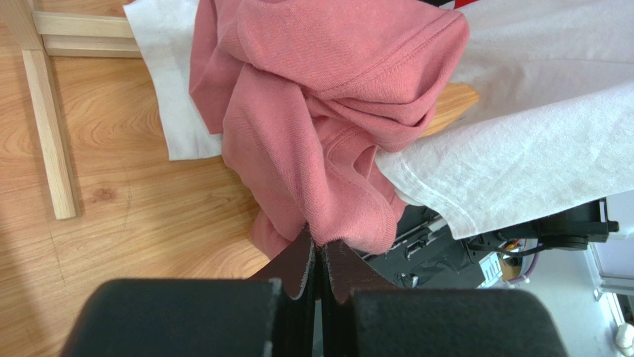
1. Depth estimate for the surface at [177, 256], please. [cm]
From the lens, the surface at [177, 256] is about 27.9 cm away.
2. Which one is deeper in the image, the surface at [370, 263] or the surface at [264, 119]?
Of the two, the surface at [264, 119] and the surface at [370, 263], the farther is the surface at [370, 263].
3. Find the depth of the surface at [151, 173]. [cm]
The range from the camera to the surface at [151, 173] is 27.9 cm.
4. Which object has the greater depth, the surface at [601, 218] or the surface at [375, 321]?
Between the surface at [375, 321] and the surface at [601, 218], the one that lies farther from the camera is the surface at [601, 218].
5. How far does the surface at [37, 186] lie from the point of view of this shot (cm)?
From the look of it, the surface at [37, 186] is 23.8 cm from the camera.
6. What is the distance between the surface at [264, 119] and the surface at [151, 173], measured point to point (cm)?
The direct distance between the surface at [264, 119] and the surface at [151, 173] works out to 18.6 cm.
